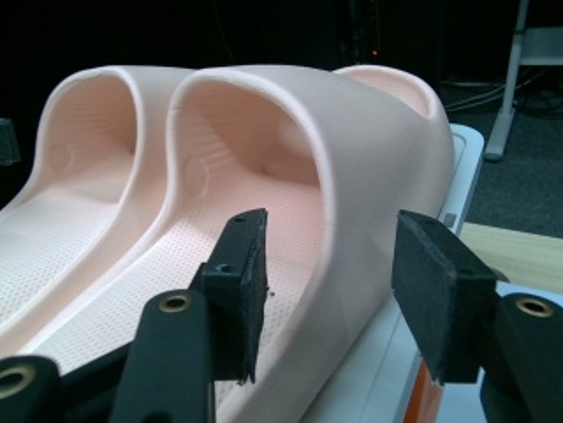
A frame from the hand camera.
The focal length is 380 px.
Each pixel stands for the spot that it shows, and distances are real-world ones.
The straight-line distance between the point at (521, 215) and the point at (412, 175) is 53.6 in.
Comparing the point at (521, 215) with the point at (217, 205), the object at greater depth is the point at (521, 215).
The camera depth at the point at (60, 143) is 8.5 in.
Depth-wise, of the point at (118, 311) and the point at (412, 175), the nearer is the point at (118, 311).
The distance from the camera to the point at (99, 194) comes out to 8.3 in.
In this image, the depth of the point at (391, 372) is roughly 4.8 in.
